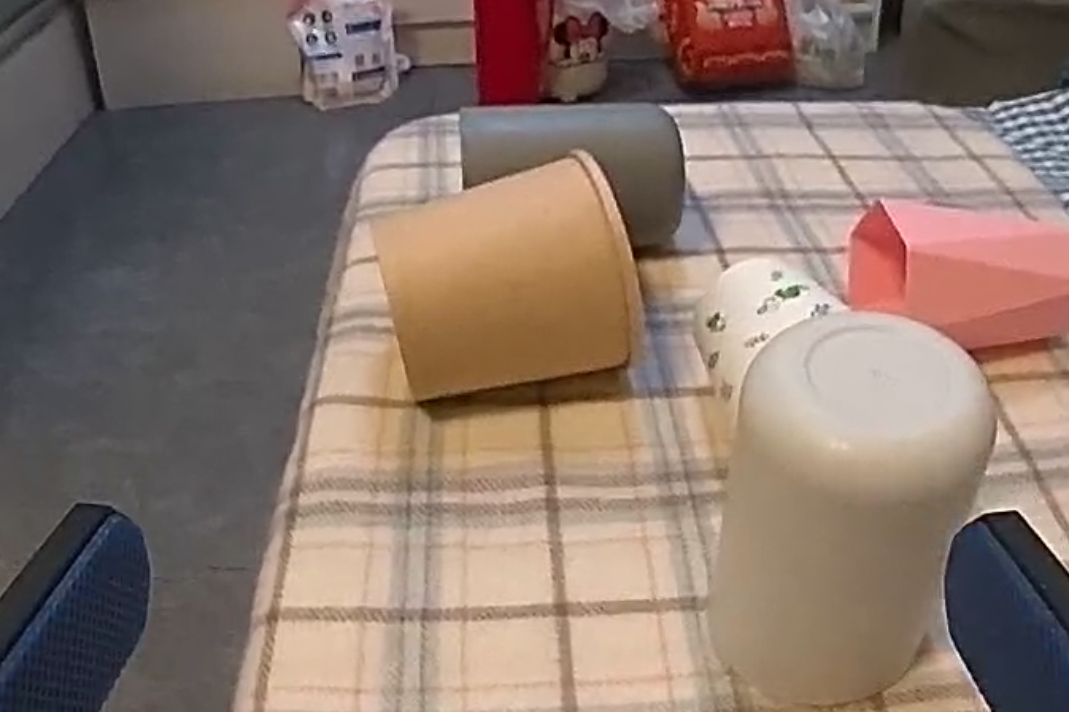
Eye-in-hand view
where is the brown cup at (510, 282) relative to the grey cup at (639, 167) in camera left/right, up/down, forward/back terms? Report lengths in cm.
left: 5.6 cm, down: 4.8 cm and back: 9.5 cm

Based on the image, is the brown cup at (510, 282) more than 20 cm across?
no

